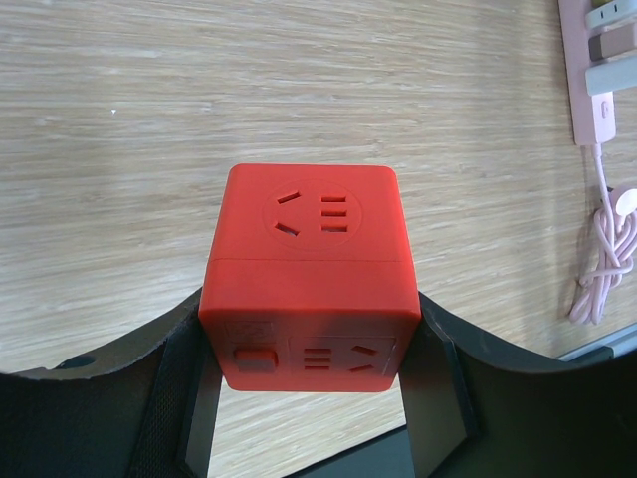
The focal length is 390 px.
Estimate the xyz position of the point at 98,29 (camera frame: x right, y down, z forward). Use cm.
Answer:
(-14.4, -13.8, 25.1)

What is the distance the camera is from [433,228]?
1.290 ft

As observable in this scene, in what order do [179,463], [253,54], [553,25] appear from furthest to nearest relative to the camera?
[553,25] → [253,54] → [179,463]

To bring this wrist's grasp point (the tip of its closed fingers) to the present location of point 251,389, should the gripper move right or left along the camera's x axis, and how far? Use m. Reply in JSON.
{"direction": "left", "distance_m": 0.020}

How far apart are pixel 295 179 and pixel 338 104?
22.6 centimetres

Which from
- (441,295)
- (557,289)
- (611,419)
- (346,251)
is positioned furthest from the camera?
(557,289)

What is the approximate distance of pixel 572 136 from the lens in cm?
48.5

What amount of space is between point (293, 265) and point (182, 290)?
0.20m

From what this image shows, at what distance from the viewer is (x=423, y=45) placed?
0.37m

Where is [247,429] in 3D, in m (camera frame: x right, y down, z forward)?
(-0.060, 0.156, 0.321)

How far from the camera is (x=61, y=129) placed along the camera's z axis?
0.810ft

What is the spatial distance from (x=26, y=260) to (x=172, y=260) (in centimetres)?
8.8

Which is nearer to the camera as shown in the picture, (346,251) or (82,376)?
(82,376)

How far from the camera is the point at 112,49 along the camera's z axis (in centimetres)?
25.6

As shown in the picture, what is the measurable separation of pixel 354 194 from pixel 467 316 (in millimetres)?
348

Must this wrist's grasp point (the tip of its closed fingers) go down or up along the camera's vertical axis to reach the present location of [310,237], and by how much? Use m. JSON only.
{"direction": "up", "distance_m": 0.019}

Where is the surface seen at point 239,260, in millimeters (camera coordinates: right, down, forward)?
(-23, 5, 110)

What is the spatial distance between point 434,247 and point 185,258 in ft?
0.79

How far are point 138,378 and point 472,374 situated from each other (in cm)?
6.1

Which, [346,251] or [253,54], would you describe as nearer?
[346,251]

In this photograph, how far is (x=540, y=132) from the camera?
45.6 cm

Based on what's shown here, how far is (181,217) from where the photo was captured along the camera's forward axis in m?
0.28

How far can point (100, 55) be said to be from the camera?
253 millimetres

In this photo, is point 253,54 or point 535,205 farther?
point 535,205

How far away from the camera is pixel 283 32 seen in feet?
1.01

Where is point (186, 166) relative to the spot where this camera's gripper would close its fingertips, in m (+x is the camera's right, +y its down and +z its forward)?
(-0.093, -0.072, 0.134)

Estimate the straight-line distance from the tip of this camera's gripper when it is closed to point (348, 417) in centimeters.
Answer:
26.4
